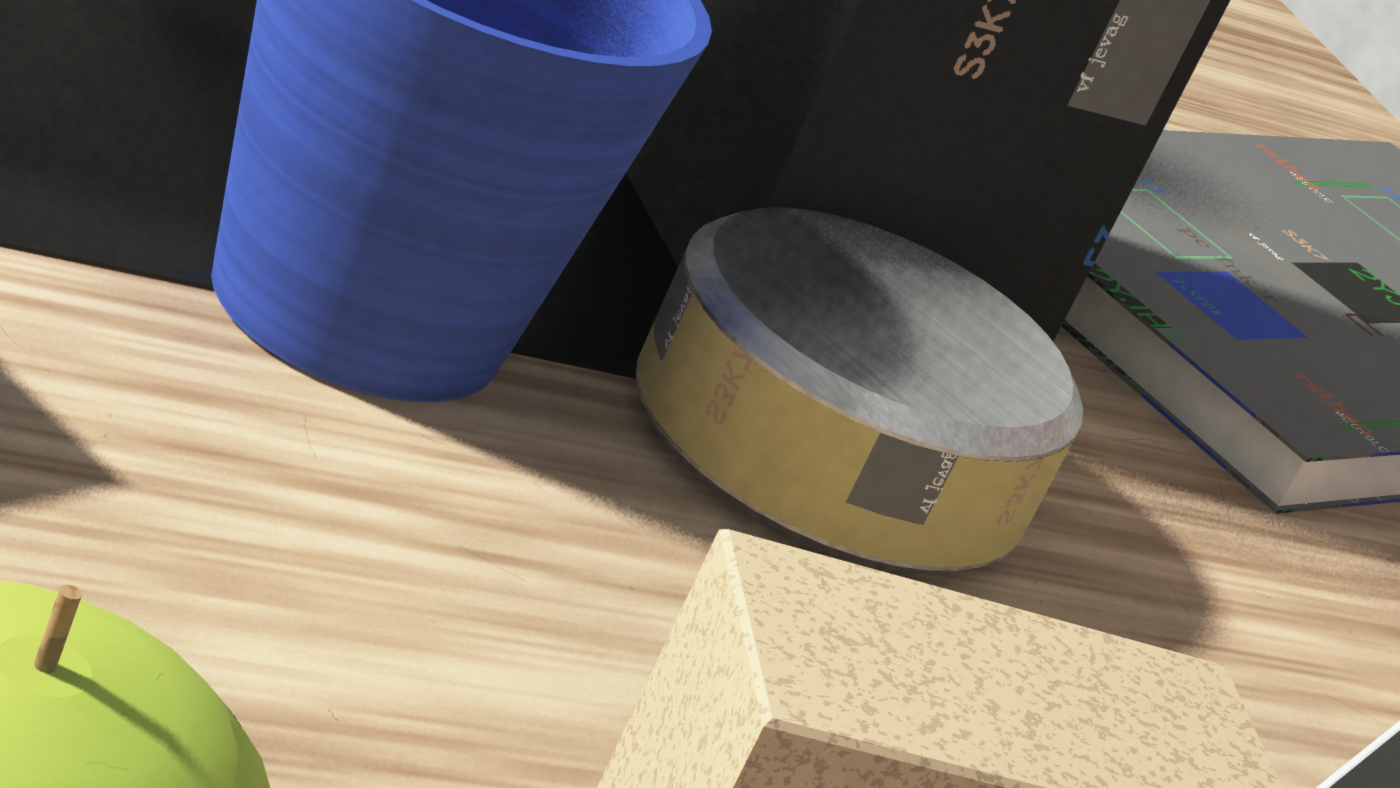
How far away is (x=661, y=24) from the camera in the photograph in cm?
53.1

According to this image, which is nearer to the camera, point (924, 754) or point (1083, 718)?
point (924, 754)

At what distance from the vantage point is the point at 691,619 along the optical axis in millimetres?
336

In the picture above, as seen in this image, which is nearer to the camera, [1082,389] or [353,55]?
[353,55]

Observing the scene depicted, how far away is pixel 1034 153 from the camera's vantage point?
1.961 feet

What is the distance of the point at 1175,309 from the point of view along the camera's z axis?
0.673 m

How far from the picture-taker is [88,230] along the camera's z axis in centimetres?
53.2

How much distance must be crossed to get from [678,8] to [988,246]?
11.1 centimetres

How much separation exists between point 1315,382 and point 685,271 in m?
0.193

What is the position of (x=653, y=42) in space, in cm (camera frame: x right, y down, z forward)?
(-0.9, -6.6, 53.2)

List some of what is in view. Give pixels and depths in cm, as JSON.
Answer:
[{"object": "book", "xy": [1262, 309], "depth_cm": 69.6}]

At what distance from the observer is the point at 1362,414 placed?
0.662 meters

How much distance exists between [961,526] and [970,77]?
0.102 metres

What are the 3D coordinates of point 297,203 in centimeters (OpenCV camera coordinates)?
(-7.2, -3.4, 50.3)

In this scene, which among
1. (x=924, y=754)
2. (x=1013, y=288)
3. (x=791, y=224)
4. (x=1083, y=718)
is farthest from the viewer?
(x=1013, y=288)

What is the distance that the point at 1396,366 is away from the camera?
69.8cm

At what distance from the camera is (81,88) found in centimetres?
58.1

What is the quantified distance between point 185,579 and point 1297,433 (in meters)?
0.287
